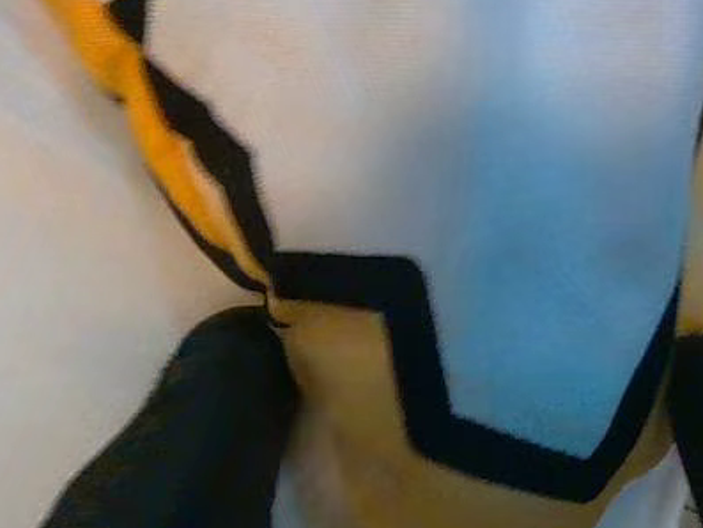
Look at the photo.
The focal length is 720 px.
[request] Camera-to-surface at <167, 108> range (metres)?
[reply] I'd estimate 0.078 meters.
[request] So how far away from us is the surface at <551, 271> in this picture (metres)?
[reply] The depth is 0.075 meters.
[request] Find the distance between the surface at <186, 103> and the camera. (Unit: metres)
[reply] 0.076 meters, roughly.
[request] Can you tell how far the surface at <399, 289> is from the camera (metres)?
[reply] Roughly 0.073 meters from the viewpoint.
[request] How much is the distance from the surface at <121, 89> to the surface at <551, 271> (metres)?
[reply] The distance is about 0.051 meters.
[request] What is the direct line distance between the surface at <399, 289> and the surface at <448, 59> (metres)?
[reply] Looks like 0.023 meters.
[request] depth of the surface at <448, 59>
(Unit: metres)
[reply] Somewhere near 0.070 meters.
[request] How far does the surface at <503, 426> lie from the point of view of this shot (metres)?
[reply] About 0.077 meters from the camera.
